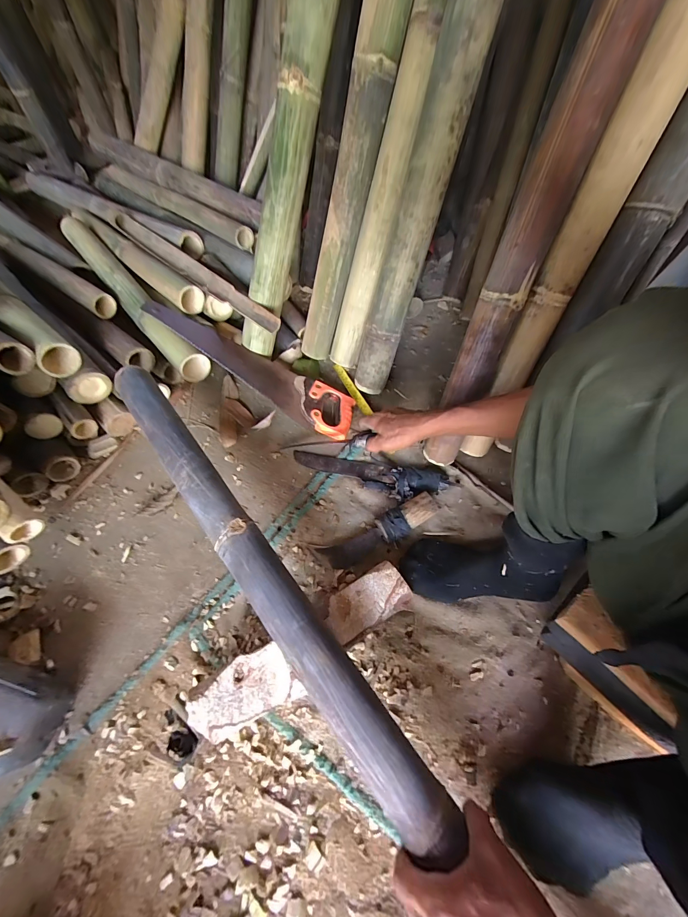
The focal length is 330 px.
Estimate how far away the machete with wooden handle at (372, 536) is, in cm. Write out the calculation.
Edge pixels: (326, 561), (438, 505)
True size ≈ 22.2 cm
Size in pixels = √((438 - 326)² + (561 - 505)²) = 125 px
Depth = focal length × true size / size in pixels = 330 × 22.2 / 125 = 58.6 cm
